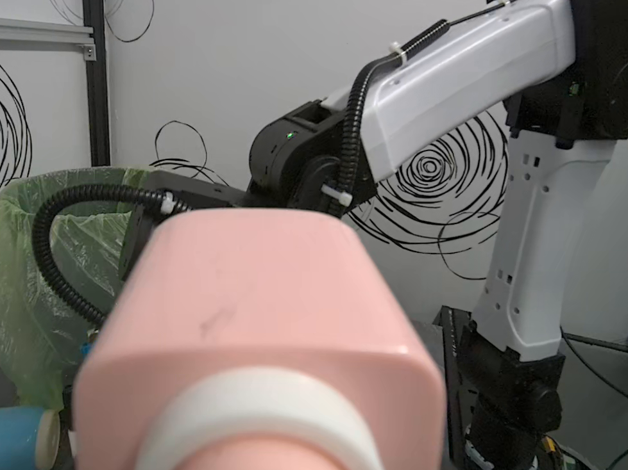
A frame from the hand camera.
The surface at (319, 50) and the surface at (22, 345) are 23.6 inches apart.
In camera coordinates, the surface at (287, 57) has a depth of 29.2 inches.
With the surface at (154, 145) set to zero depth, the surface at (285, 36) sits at -5.0 inches.
